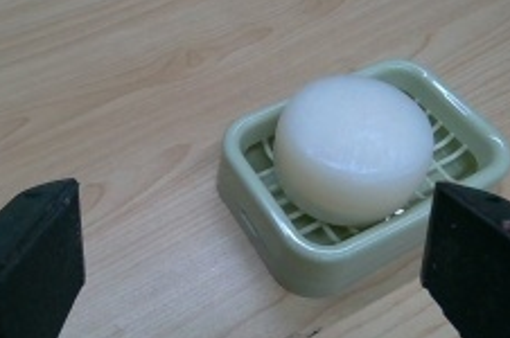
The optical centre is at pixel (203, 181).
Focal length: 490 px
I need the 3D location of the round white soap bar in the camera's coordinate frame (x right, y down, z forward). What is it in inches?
(2.4, -0.5, 7.7)

